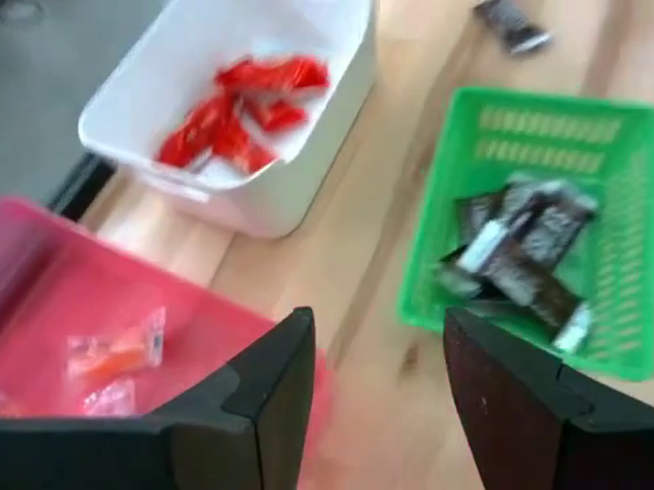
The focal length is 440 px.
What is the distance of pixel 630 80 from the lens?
30.8 centimetres

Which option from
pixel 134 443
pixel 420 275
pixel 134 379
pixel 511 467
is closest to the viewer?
pixel 134 443

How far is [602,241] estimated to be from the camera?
25.4 centimetres

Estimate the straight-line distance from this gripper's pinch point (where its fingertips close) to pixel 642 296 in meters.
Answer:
0.156

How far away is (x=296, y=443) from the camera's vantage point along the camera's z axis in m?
0.084

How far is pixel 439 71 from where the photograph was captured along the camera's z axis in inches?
13.63

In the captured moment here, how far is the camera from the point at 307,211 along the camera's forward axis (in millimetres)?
314

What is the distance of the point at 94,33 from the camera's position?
1.992m

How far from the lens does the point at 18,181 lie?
1668mm

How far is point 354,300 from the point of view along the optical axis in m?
0.278

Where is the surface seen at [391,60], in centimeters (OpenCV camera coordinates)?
(5.3, -15.2, 36.2)

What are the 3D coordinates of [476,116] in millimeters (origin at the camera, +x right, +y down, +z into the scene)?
(93, -80, 271)

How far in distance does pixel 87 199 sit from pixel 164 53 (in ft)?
0.427

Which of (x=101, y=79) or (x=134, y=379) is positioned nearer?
(x=134, y=379)

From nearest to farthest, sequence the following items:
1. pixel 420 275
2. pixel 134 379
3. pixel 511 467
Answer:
pixel 511 467
pixel 420 275
pixel 134 379

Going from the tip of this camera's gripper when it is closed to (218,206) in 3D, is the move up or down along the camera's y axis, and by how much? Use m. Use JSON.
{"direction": "up", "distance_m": 0.044}

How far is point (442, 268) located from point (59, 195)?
0.294 meters

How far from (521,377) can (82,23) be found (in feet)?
8.232

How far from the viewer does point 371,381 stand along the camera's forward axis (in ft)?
0.836

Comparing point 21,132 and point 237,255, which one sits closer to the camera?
point 237,255

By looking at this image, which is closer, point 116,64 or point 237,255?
point 237,255

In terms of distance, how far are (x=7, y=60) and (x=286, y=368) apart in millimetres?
2581

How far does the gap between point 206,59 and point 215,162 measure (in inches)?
3.33

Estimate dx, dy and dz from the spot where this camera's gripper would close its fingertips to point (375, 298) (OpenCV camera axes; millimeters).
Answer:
(17, 14, 167)

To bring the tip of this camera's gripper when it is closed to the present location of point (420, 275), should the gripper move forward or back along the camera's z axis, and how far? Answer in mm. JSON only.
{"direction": "forward", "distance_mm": 123}

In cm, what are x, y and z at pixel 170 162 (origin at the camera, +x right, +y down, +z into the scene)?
(-11.6, -6.1, 33.2)

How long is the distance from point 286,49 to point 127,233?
0.658 ft
